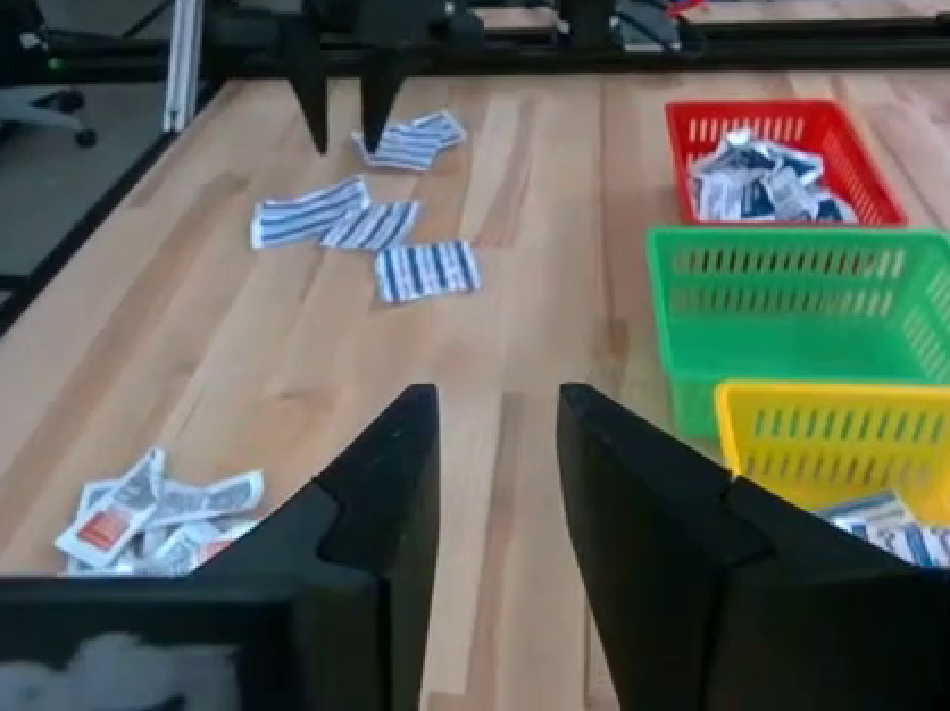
> Suppose the left side of the image were blacked out. Would the white packet at (112, 521) be hidden?
a) yes
b) no
a
> Of the two upright gridlines in a rule-of-thirds overlay, which one, right or left, is closer to the white packet at (112, 521)?
a) right
b) left
b
